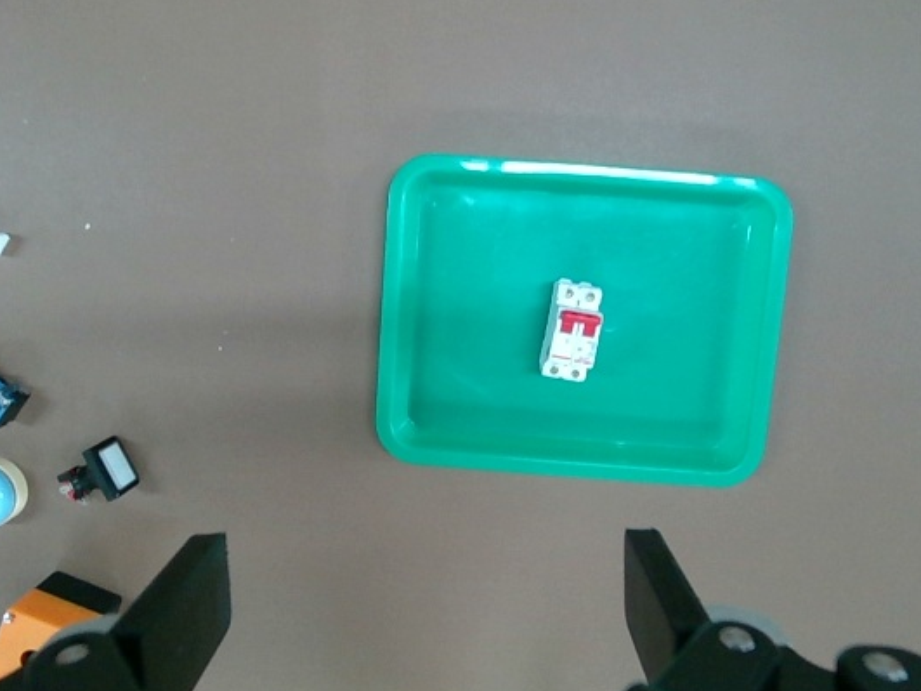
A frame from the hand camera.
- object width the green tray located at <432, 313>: 33.3 cm
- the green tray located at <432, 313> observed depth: 59.1 cm
